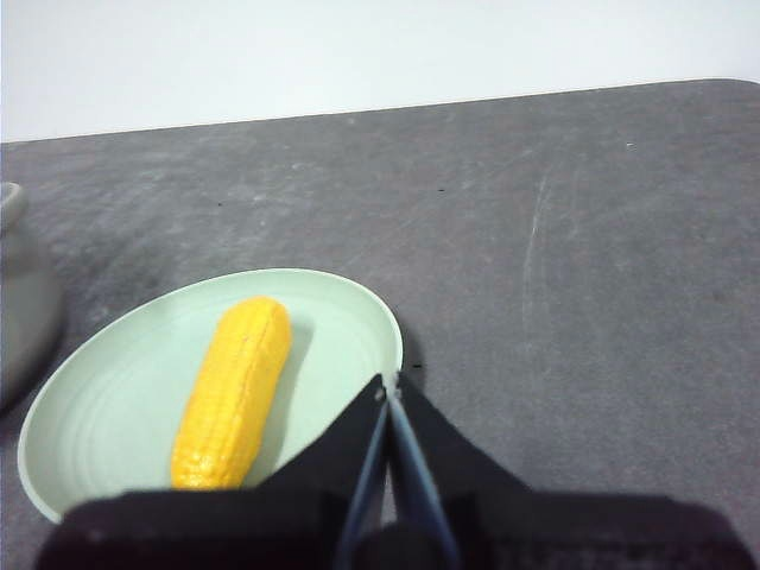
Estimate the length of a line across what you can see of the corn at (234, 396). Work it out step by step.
True size ≈ 3.9 cm
Endpoints: (195, 383), (269, 408)
Apparent size = √((269 − 195)² + (408 − 383)²) = 78 px
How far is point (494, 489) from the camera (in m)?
0.079
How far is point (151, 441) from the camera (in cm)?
28.6
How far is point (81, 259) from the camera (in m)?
0.485
